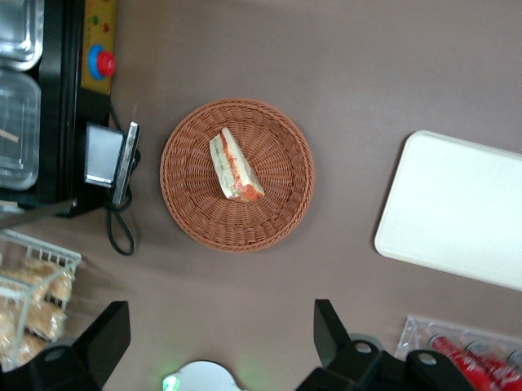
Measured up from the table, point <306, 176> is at 5.4 cm.
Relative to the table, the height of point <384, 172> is 0.0 cm.
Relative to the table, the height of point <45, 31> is 13.1 cm.
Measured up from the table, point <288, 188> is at 1.7 cm.
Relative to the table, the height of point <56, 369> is 57.5 cm.
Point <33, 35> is 11.2 cm above the table.
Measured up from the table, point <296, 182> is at 2.7 cm.
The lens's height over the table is 65.2 cm.
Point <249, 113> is 4.1 cm above the table.
